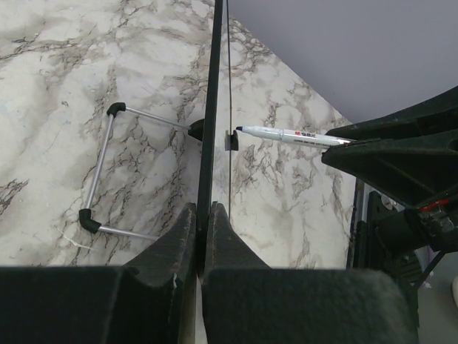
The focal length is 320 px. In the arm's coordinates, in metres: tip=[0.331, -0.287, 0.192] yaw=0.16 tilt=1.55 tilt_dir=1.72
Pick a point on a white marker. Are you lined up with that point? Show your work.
White marker: at (292, 136)
Going straight down, the gripper lands at: (108, 305)
Offset right in the picture ≈ 0.070 m
Offset up in the picture ≈ 0.083 m
Picture right, in the arm's axes = (cos(yaw), sin(yaw)) = (cos(0.16), sin(0.16)) = (0.987, 0.159)
Picture up, in the arm's axes = (-sin(yaw), cos(yaw)) = (-0.159, 0.987)
Move = offset right × picture right + offset up × picture up = 0.070 × (0.987, 0.159) + 0.083 × (-0.159, 0.987) = (0.056, 0.093) m
Target = tip + move = (0.331, -0.287) + (0.056, 0.093) = (0.387, -0.194) m
Distance to move = √(0.056² + 0.093²) = 0.109 m
Lined up (within 0.02 m)? 0.109 ≥ 0.02, so no
